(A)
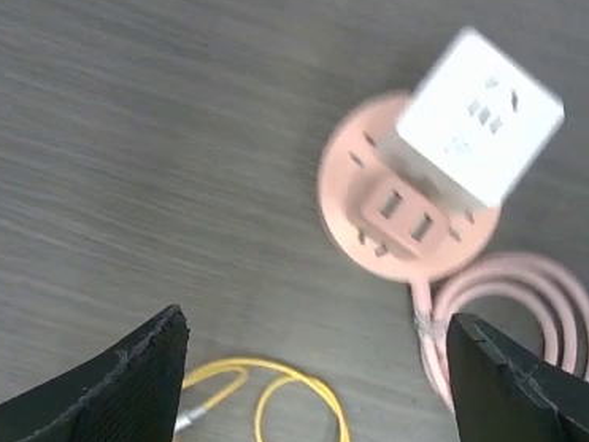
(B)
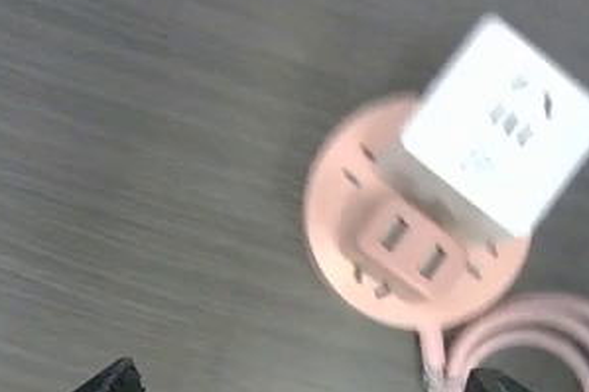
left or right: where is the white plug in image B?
right
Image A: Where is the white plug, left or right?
right
